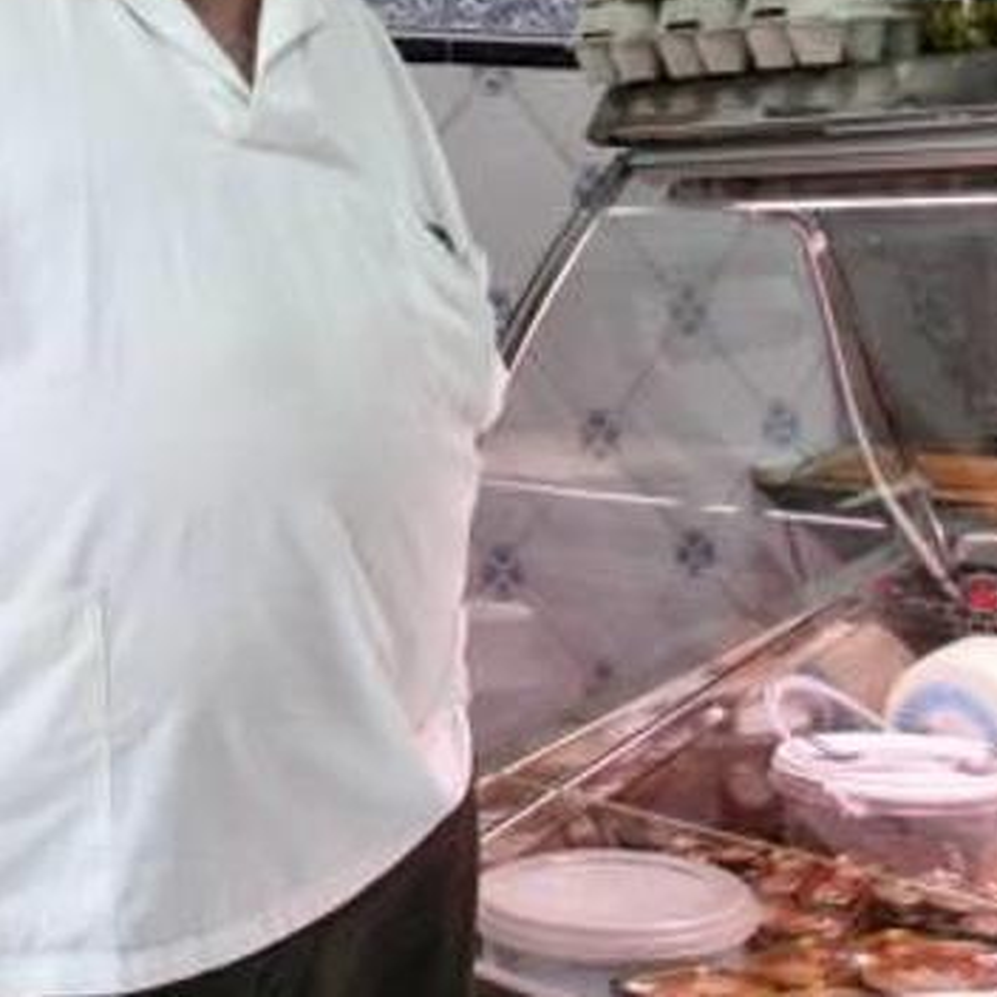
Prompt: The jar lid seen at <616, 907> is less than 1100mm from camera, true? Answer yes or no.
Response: no

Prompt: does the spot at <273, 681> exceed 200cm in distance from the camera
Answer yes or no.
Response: no

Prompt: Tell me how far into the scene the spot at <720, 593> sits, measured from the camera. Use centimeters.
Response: Roughly 205.5cm from the viewpoint.

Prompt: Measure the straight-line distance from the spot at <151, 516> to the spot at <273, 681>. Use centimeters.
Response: Around 12.9cm, point to point.

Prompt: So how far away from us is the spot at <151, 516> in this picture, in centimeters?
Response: About 140.3cm.

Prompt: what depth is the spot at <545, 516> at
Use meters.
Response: Its depth is about 2.057m.

